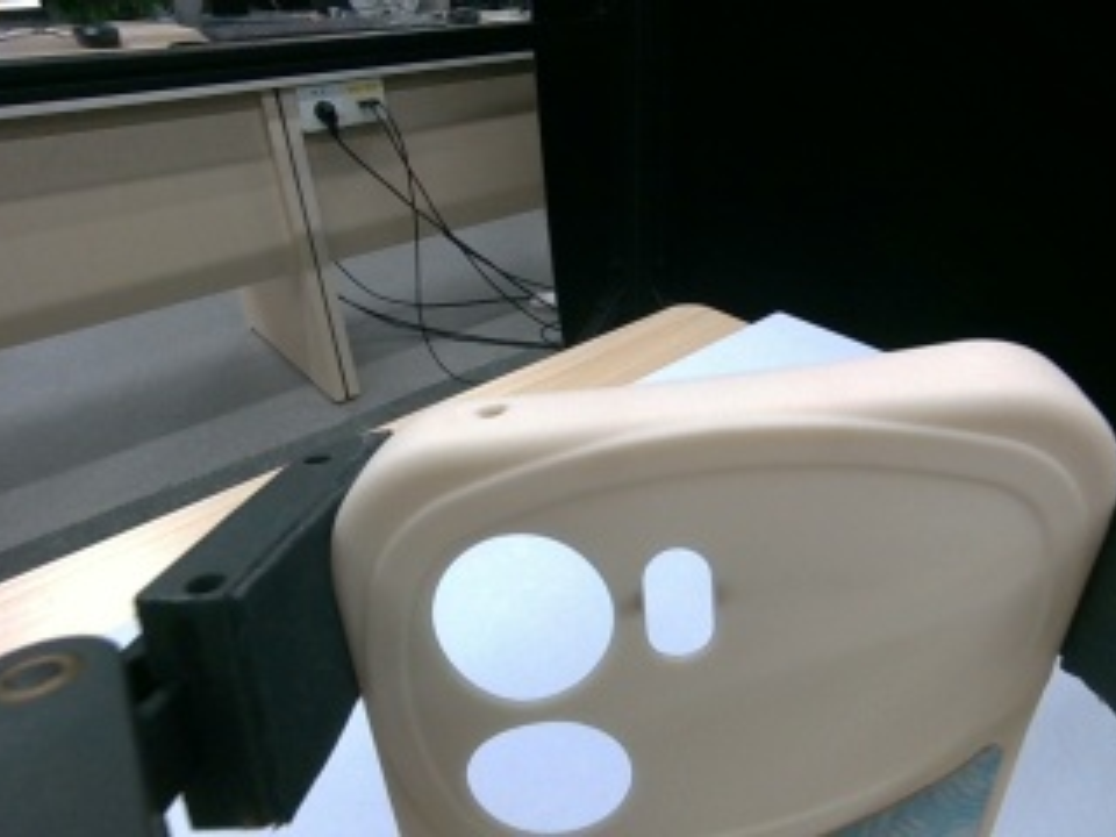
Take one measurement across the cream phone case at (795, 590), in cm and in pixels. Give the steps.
Actual size: about 8.0 cm
Endpoints: (340, 600), (1083, 585)
Size in the image = sqrt((1083 - 340)^2 + (600 - 585)^2) = 743 px
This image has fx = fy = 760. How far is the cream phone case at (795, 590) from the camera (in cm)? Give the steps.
Depth = focal length * actual size / size in the image = 760 * 8.0 / 743 = 8.2 cm
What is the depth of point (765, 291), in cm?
134.4
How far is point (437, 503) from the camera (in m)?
0.07
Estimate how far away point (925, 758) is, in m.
0.09
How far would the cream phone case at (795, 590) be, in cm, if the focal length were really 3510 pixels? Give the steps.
Depth = focal length * actual size / size in the image = 3510 * 8.0 / 743 = 37.8 cm
